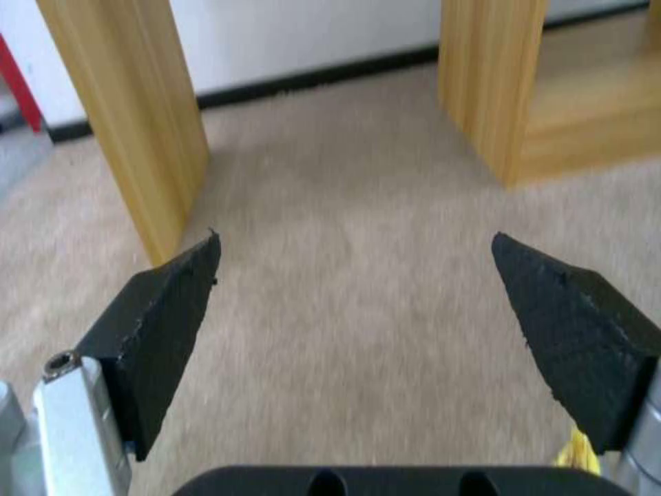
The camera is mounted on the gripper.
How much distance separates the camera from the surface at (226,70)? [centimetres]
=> Its depth is about 107.9 cm.
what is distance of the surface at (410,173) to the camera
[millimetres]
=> I'd estimate 715 mm.
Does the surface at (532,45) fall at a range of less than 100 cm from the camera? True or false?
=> true
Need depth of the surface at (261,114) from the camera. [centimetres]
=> 104.4 cm from the camera.
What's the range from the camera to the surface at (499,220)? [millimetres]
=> 583 mm or so.
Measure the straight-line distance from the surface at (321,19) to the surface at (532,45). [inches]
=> I'd say 27.5 in.
